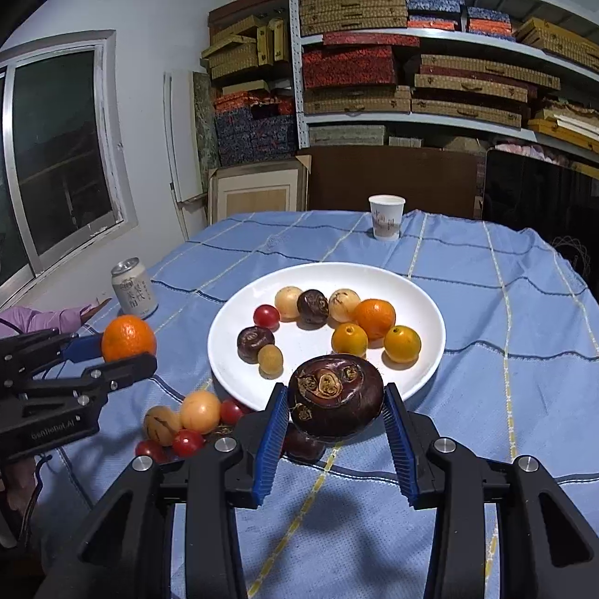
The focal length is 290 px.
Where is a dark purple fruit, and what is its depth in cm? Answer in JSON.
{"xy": [335, 392], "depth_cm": 11.0}
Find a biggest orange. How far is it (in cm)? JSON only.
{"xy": [128, 335], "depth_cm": 15.4}
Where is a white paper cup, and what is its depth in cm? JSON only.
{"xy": [387, 207], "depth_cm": 52.1}
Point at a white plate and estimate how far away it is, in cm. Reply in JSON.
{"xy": [416, 310], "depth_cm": 33.6}
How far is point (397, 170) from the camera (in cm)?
122.1
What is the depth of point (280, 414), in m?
0.103
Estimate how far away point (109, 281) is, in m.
1.082
